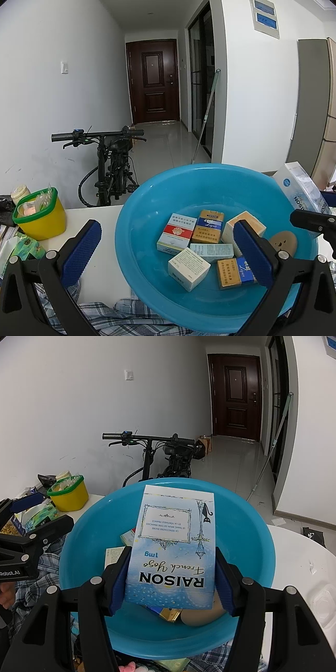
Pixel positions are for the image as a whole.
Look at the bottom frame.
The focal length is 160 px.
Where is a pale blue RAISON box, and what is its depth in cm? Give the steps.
Location: (170, 550)
Opposite edges: (133, 543), (215, 553)
Apparent size = √((215 − 133)² + (553 − 543)²) = 83 px
Actual size ≈ 5.5 cm
Depth = focal length × actual size ÷ apparent size = 160 × 5.5 ÷ 83 = 10.6 cm
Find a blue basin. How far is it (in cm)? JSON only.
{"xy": [256, 532], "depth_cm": 22.6}
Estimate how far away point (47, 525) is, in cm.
11.3
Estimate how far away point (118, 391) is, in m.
0.865
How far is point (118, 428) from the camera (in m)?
1.008
